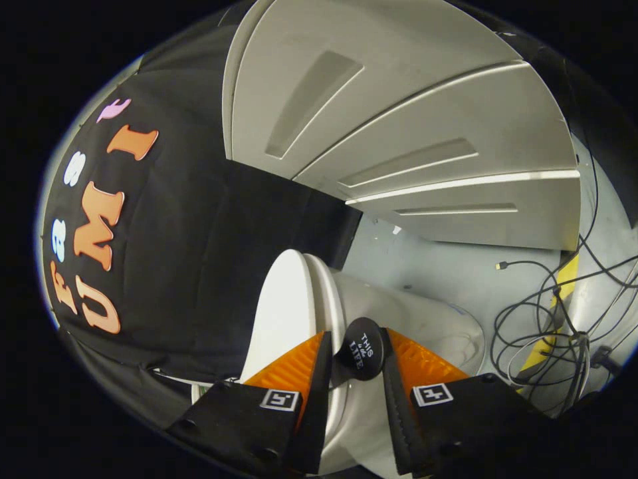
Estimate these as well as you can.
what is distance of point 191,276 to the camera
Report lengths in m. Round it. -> 1.06 m, roughly.
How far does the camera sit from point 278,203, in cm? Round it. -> Roughly 123 cm from the viewpoint.
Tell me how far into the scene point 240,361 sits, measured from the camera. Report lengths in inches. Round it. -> Roughly 57 in.
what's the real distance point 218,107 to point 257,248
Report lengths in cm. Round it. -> Roughly 98 cm.
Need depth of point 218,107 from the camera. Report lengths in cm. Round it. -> Point 218,107 sits about 83 cm away.
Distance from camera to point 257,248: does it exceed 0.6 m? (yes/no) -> Yes
